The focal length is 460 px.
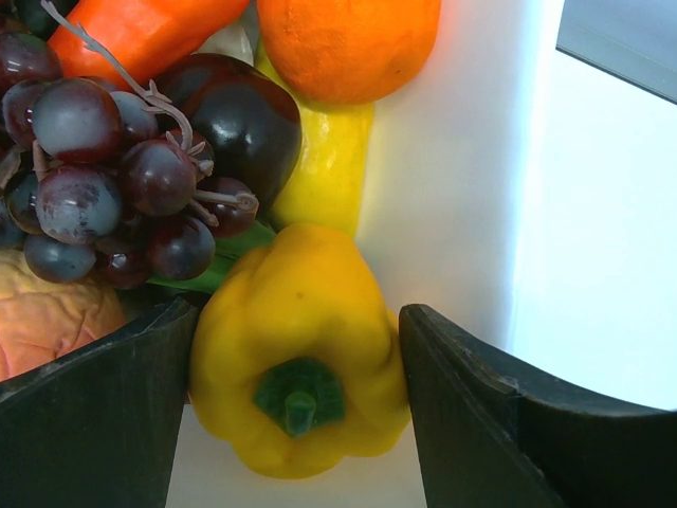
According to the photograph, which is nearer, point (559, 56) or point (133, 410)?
point (133, 410)

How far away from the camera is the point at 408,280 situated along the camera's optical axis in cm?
19.2

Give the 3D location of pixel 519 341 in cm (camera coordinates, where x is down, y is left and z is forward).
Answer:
(2.7, -5.5, 14.3)

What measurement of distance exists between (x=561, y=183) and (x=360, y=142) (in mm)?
174

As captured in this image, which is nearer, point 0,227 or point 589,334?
point 0,227

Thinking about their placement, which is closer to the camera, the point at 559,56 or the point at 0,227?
the point at 0,227

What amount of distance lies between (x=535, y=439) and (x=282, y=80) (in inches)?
6.50

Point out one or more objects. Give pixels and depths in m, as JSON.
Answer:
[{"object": "grapes", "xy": [93, 180], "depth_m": 0.108}]

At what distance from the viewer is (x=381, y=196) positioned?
22.3 cm

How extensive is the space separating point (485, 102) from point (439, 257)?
5.6 cm

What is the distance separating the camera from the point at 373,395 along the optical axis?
12.6cm

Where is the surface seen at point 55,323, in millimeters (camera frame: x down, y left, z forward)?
(21, 87, 134)

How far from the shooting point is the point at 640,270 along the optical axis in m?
0.350

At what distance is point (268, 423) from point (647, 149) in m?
0.348

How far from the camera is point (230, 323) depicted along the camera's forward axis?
4.72 inches

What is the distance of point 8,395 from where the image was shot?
0.214ft

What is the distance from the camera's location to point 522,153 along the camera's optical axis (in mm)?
139

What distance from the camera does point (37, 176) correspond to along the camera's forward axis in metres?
0.111
